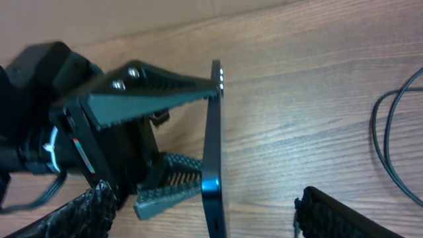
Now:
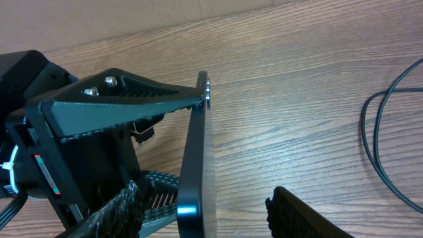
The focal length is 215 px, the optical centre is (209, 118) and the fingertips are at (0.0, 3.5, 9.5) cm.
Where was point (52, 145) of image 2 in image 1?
[89, 133]
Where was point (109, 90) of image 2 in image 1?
[133, 82]
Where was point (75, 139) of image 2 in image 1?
[107, 127]
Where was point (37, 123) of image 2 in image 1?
[75, 114]
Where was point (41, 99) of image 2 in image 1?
[79, 93]
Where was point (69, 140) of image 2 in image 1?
[103, 128]
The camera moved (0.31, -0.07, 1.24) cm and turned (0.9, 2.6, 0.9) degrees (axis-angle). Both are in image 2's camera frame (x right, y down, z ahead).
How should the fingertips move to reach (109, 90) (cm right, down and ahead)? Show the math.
In image 1: (133, 82)
Lens distortion: small
With the camera's turn undone = (133, 82) rotated by (-0.9, -2.6, -0.9) degrees = (122, 86)
Shift in x = 122 - 109 = 13 px
Pixels from centre = 122 - 209 = -87 px
Depth = (focal length · move right - pixels from centre · move ahead) / shift = (215 · 0.31 - (-87) · 1.24) / 13 = (66.65 - (-107.88)) / 13 = 174.53 / 13 = 13.4 cm
Right of the camera = (x - centre x) · depth / focal length = (109 - 209) · 13.4 / 215 = -6.2 cm
Down from the camera = (y - centre y) · depth / focal length = (90 - 118) · 13.4 / 215 = -1.7 cm
From the fingertips = (right, down, depth) - fingertips = (-6.2, -1.7, 13.4) - (0.0, 3.5, 9.5) = (-6.2, -5.2, 3.9) cm
Would the fingertips close on that exact spot? no
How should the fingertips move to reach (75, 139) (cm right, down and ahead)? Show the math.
In image 1: (107, 127)
Lens distortion: small, but the shift is too small to rely on once the turn is undone
Estimated depth ≈ 12.3 cm
Right of the camera = (x - centre x) · depth / focal length = (75 - 209) · 12.3 / 215 = -7.7 cm
Down from the camera = (y - centre y) · depth / focal length = (139 - 118) · 12.3 / 215 = 1.2 cm
From the fingertips = (right, down, depth) - fingertips = (-7.7, 1.2, 12.3) - (0.0, 3.5, 9.5) = (-7.7, -2.3, 2.8) cm
Would the fingertips close on that exact spot? no
